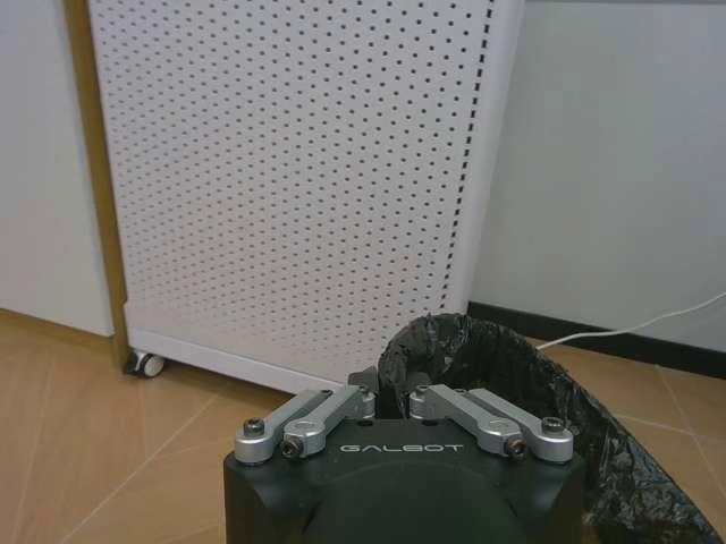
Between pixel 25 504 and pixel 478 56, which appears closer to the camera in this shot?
pixel 478 56

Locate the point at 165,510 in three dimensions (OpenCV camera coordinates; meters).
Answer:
(-0.255, 0.296, 0.563)

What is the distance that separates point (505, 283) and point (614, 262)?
231 mm

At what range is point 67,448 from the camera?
0.64 m

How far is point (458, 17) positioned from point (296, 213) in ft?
0.98

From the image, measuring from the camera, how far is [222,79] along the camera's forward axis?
1.856ft

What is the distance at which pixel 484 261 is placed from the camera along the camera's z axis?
1043 millimetres

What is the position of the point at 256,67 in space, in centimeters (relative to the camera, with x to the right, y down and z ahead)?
(-13.3, -26.0, 54.7)

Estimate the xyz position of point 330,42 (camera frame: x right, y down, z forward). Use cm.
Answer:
(-4.0, -27.1, 50.9)

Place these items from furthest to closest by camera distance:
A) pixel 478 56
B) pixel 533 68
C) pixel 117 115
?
pixel 533 68, pixel 117 115, pixel 478 56

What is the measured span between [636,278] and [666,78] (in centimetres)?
39.3

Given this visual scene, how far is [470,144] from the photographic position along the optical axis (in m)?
0.51

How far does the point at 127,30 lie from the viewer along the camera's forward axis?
1.911ft

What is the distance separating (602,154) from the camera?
2.923 feet

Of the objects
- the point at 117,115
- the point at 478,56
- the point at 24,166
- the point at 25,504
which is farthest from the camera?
the point at 24,166

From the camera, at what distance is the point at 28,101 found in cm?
65.6

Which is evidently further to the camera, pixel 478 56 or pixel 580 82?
pixel 580 82

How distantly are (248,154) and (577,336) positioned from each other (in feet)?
2.65

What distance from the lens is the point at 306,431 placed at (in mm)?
156

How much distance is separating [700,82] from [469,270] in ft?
2.06

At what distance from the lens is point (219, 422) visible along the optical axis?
0.72 m

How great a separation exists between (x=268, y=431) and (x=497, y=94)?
0.46 metres

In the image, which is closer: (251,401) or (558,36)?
(251,401)
